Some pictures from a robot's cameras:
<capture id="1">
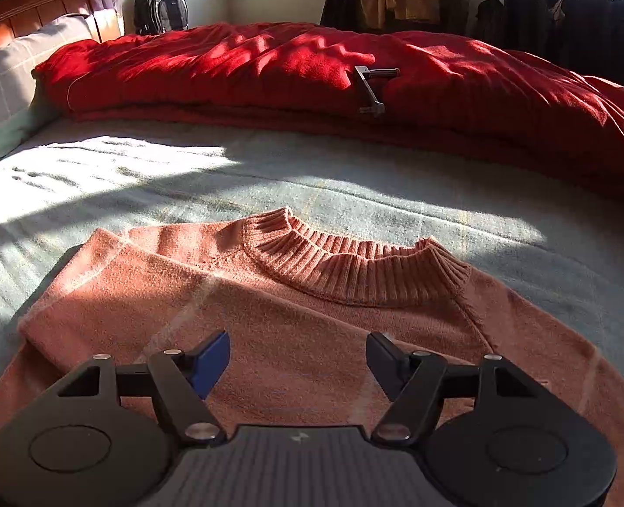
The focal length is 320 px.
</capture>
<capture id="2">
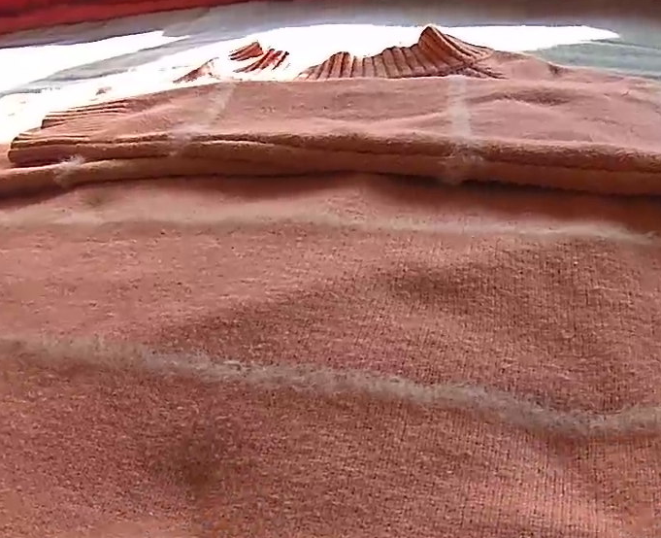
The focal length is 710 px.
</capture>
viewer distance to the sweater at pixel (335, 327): 9.7 inches
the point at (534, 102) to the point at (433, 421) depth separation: 6.5 inches
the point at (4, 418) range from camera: 9.2 inches
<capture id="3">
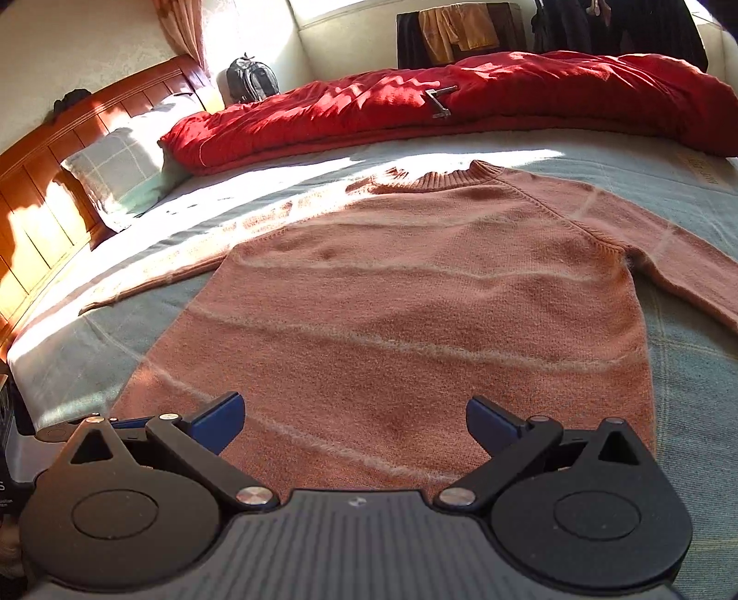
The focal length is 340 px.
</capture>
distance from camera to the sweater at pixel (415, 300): 11.1 inches
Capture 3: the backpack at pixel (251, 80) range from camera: 59.0 inches
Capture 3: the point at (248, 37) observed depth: 61.9 inches
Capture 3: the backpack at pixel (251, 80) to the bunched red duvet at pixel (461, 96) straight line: 57.6 inches
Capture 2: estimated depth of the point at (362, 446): 8.1 inches
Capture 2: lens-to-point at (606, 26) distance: 21.9 inches
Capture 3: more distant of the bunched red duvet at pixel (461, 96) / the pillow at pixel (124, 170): the pillow
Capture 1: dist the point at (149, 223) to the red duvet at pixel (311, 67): 13.8 inches
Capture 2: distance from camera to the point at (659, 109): 14.1 inches
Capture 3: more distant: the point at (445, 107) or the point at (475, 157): the point at (445, 107)
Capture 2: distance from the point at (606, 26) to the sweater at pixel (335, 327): 17.6 inches
